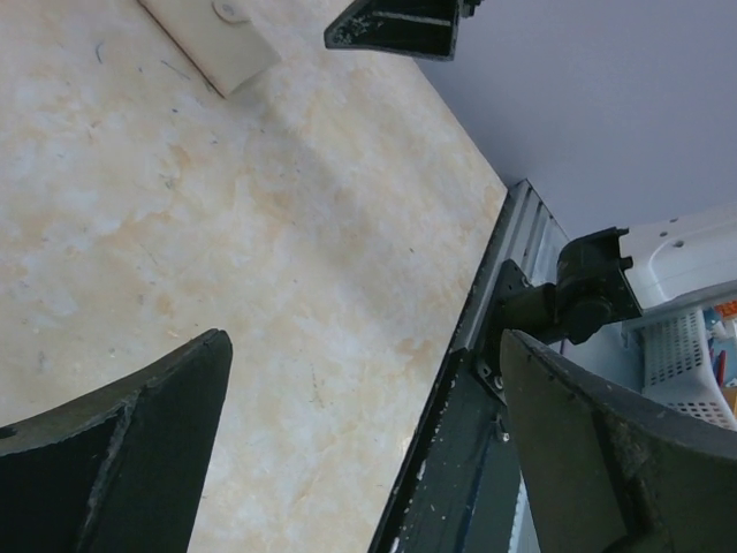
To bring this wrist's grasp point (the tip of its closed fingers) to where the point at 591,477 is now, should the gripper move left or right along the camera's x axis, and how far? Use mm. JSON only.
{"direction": "right", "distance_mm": 41}

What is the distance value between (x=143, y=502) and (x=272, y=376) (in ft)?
0.797

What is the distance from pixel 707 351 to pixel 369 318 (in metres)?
0.575

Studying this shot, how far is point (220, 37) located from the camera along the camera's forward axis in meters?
0.387

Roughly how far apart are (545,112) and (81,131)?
62.2 cm

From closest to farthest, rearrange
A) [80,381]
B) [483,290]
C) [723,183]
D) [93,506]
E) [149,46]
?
1. [93,506]
2. [80,381]
3. [149,46]
4. [483,290]
5. [723,183]

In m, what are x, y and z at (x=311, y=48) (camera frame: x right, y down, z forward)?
(-0.059, -0.233, 0.508)

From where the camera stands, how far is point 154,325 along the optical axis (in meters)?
0.287

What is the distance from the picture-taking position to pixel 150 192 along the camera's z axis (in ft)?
1.039

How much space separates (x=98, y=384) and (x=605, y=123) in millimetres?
705

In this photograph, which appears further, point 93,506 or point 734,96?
point 734,96

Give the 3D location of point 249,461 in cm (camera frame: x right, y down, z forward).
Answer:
(-7.2, 11.1, 29.8)

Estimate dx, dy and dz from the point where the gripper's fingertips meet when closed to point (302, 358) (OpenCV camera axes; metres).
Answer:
(-0.046, 0.039, 0.205)

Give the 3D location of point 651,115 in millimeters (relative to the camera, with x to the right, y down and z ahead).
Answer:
(384, -218, 674)

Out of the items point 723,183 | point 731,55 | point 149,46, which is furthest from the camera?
point 723,183

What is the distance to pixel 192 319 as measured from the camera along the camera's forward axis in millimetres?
305

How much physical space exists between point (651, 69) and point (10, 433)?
0.765 m

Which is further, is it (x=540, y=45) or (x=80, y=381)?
(x=540, y=45)

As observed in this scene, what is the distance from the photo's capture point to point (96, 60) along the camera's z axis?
1.065 ft

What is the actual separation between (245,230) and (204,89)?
4.78 inches

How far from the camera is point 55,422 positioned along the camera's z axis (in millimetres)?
80

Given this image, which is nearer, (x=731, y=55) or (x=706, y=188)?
(x=731, y=55)

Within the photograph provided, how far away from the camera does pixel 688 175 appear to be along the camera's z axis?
2.300 feet

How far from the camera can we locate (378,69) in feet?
1.933

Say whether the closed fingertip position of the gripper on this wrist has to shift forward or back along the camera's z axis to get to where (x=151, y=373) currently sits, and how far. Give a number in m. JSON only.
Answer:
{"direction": "back", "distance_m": 0.043}

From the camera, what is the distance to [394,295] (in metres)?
0.453

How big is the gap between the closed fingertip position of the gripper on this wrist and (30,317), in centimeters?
19.2
